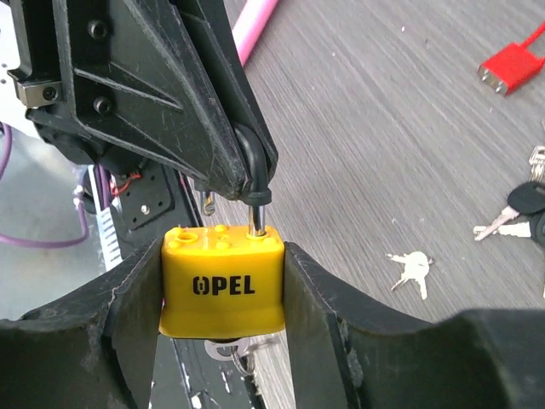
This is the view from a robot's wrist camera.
the thin key at [526, 200]/the padlock at [220, 259] closer to jaws: the padlock
